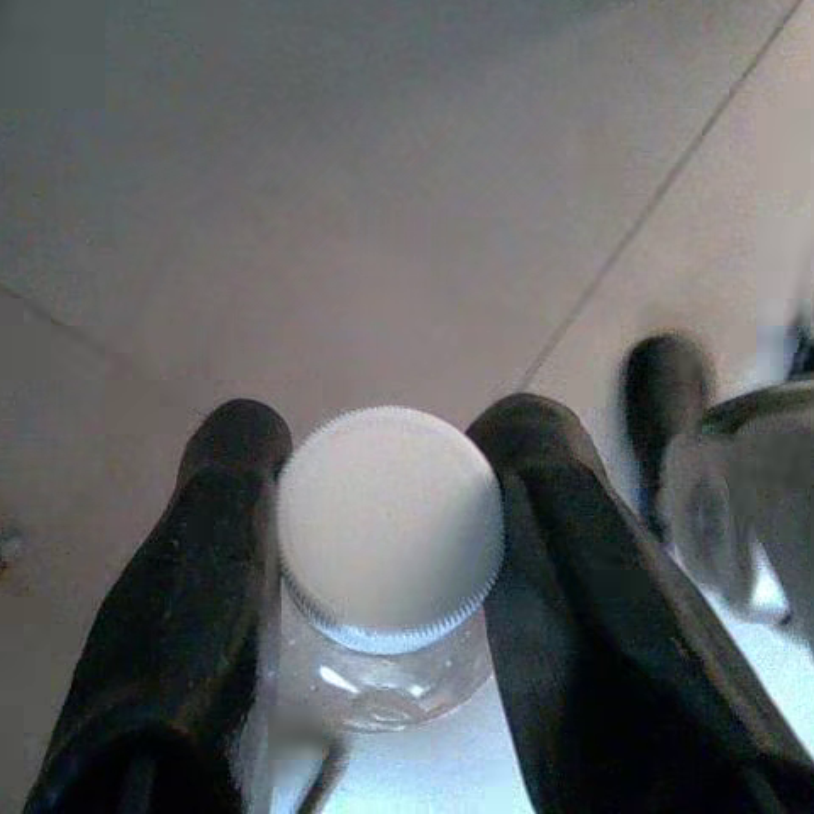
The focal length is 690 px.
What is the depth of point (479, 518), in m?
0.08
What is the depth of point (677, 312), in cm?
56.7
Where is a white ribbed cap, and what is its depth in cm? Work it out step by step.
Location: (387, 496)
Opposite edges: (390, 407), (390, 653)
Size in the image = 653 - 407 = 246 px
True size ≈ 2.9 cm
Distance from the camera = focal length * true size / size in the image = 690 * 2.9 / 246 = 8.1 cm
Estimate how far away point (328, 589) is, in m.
0.08
